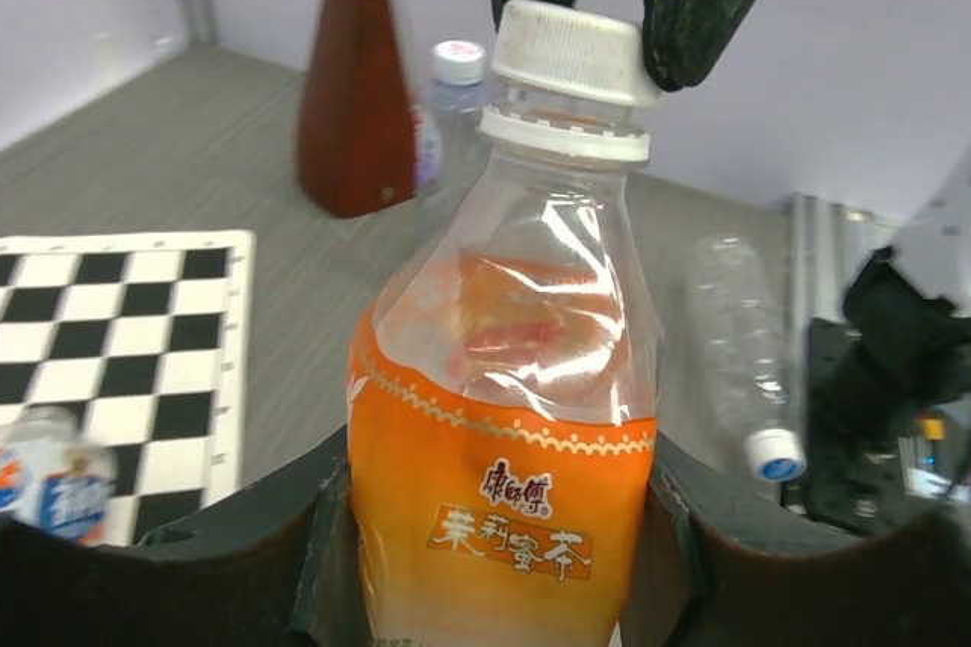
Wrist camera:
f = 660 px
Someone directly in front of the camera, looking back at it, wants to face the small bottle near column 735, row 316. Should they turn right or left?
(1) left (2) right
1
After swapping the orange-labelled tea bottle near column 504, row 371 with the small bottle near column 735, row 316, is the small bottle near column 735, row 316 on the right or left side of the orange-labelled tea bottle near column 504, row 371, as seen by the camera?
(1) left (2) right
1
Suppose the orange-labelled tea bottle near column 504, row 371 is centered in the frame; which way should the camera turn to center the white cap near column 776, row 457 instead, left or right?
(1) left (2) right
2
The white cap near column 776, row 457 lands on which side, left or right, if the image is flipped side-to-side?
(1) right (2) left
2
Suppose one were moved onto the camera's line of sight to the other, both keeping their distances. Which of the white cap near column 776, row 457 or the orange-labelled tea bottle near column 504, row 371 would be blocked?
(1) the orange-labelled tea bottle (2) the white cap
2
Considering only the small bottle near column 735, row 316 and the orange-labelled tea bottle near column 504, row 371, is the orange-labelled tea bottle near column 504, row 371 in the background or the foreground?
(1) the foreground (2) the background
1
